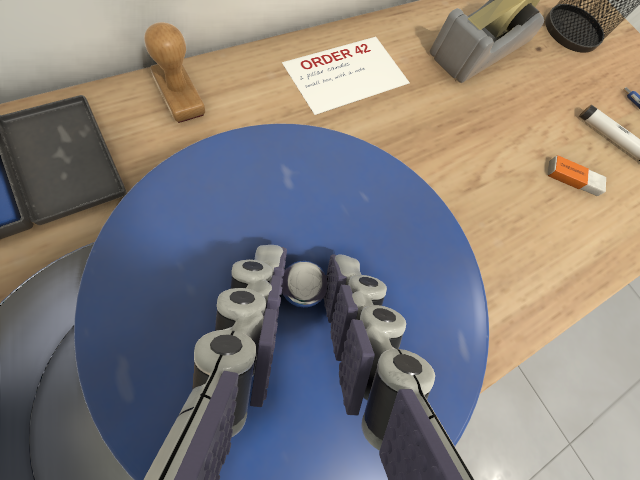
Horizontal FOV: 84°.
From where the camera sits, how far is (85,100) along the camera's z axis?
0.324 m

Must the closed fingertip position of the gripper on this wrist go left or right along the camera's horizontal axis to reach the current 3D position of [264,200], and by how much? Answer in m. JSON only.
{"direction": "left", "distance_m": 0.023}

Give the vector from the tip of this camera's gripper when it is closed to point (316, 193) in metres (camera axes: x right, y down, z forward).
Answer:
(0.004, -0.047, 0.044)

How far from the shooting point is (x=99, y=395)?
0.475 ft

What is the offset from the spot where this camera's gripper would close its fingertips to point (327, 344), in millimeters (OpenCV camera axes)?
(9, 27, 17)

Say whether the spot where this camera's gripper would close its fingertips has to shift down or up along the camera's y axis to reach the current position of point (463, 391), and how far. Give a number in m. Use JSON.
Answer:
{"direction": "down", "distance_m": 0.050}

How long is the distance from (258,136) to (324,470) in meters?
0.167

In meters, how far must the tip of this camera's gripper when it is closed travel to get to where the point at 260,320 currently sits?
0.045

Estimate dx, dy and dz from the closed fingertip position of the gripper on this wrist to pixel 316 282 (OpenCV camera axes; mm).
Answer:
(4, -3, 10)

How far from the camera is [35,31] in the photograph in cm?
28.6

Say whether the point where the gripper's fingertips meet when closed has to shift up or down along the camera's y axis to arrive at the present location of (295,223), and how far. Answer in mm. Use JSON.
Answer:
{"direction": "up", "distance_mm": 30}

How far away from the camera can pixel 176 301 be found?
161 millimetres

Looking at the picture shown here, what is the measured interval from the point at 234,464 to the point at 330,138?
0.551 feet

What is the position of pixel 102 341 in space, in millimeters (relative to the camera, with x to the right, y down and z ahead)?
(-93, 43, 151)

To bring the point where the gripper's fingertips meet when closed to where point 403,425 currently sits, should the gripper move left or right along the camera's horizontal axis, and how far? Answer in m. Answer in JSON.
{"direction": "right", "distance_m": 0.025}

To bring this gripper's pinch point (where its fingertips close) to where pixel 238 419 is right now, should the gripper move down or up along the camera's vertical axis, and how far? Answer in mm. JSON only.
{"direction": "down", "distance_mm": 24}

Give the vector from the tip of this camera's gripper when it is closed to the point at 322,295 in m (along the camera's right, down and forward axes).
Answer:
(0.007, 0.003, 0.010)

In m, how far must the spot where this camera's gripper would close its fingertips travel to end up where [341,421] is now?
0.060

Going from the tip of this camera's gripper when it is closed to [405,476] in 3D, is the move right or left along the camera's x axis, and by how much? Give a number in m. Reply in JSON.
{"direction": "right", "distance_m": 0.025}

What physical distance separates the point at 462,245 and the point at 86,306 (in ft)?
0.615
